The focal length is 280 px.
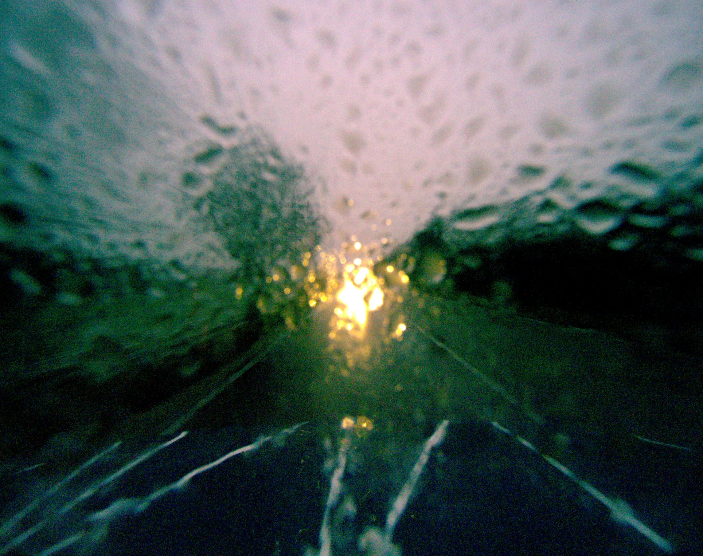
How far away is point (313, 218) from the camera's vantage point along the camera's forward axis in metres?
35.3

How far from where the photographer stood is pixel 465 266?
26742 mm

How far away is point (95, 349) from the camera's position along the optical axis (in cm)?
1569

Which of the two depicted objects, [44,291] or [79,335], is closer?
[44,291]

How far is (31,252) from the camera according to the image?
458 centimetres

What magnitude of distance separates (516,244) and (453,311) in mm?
10727

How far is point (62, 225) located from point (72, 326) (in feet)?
92.2

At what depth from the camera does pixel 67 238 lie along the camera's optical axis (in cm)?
547

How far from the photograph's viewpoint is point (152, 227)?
797 cm

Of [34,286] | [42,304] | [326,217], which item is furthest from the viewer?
[326,217]

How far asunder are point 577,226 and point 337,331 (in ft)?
57.4

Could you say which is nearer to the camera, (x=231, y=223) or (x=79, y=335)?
(x=231, y=223)

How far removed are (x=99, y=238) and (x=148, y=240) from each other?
1.34 m

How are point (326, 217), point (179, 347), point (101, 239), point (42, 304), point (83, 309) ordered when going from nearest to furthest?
point (42, 304), point (101, 239), point (179, 347), point (326, 217), point (83, 309)

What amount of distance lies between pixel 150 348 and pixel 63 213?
11814 millimetres

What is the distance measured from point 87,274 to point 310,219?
31259mm

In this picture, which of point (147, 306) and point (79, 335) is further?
point (147, 306)

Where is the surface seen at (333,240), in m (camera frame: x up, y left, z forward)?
(4.71, 2.25, 35.44)

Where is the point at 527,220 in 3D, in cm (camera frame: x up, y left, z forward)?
(378, -1150, 1831)

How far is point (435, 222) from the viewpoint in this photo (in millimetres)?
42288

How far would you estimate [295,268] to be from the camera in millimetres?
38786

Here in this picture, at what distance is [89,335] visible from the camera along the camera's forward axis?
20085 millimetres

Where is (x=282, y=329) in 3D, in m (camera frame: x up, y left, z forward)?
(-1.83, 2.43, 9.84)
